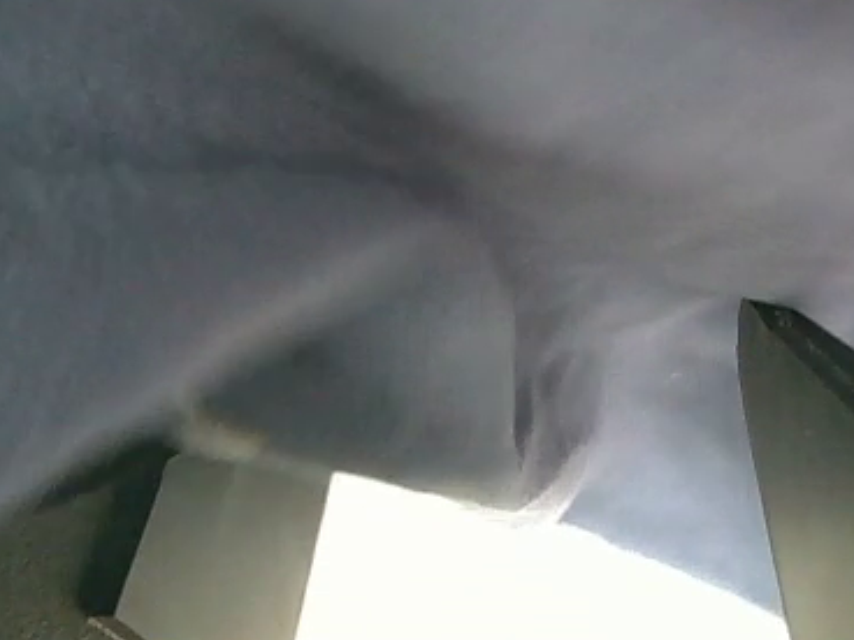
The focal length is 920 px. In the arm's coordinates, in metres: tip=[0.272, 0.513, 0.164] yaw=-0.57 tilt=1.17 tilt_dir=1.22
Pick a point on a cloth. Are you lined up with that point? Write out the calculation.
Cloth: at (404, 19)
Going straight down, the gripper lands at: (544, 314)
Offset right in the picture ≈ 0.014 m (measured in the arm's xy plane; from this camera angle, the point appears left of the landing spot)
Offset up in the picture ≈ 0.024 m
Picture right, in the arm's axes = (cos(yaw), sin(yaw)) = (cos(-0.57), sin(-0.57)) = (0.842, -0.540)
Picture up, in the arm's axes = (-sin(yaw), cos(yaw)) = (0.540, 0.842)
Move = offset right × picture right + offset up × picture up = 0.014 × (0.842, -0.540) + 0.024 × (0.540, 0.842) = (0.025, 0.013) m
Goal = tip + move = (0.272, 0.513) + (0.025, 0.013) = (0.297, 0.526) m
Length of the move = √(0.025² + 0.013²) = 0.028 m
Lined up (within 0.02 m)? 0.028 ≥ 0.02, so no
